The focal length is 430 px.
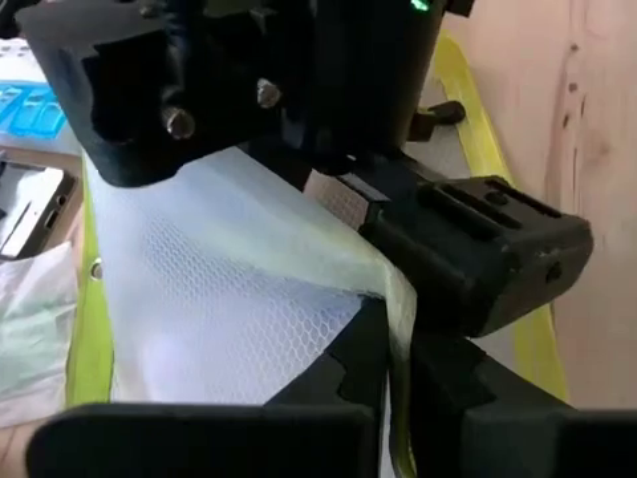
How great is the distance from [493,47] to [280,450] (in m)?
0.259

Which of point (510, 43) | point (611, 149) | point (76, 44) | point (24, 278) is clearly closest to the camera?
point (76, 44)

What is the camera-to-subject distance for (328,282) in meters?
0.128

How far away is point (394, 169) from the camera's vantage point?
0.142m

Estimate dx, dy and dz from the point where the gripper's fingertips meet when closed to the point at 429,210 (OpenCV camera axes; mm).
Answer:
(12, -28, 14)

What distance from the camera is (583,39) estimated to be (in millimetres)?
218

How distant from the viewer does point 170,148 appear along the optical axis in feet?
0.399

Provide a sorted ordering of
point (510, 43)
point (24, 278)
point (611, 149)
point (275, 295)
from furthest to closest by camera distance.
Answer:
point (24, 278)
point (510, 43)
point (611, 149)
point (275, 295)

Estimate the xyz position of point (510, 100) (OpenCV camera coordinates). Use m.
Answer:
(0.101, -0.073, 0.218)

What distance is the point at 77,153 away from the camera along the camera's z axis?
0.325 meters

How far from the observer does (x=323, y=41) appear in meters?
0.123

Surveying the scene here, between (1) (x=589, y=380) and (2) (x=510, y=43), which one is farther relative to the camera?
(2) (x=510, y=43)

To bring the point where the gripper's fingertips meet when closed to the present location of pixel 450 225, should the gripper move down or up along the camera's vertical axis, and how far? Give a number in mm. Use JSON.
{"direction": "up", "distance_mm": 24}

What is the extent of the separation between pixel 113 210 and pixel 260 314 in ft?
0.348

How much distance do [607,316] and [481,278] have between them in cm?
9.8

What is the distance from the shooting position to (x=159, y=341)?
0.603ft

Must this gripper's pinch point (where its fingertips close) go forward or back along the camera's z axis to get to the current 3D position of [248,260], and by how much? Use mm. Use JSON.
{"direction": "forward", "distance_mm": 46}

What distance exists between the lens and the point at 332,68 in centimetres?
12.7

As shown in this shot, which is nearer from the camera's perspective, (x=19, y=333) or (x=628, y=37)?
(x=628, y=37)

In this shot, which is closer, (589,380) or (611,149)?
(589,380)

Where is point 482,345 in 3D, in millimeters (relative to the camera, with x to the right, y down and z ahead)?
(68, 45, 173)

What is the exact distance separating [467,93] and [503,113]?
23 millimetres

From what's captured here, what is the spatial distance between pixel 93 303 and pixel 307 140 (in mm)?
189

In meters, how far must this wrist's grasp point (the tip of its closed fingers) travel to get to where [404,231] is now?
0.025

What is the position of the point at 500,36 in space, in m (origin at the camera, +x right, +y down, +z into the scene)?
(0.105, -0.116, 0.238)

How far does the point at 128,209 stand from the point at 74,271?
0.107 m

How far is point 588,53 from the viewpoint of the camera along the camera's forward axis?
0.212 metres
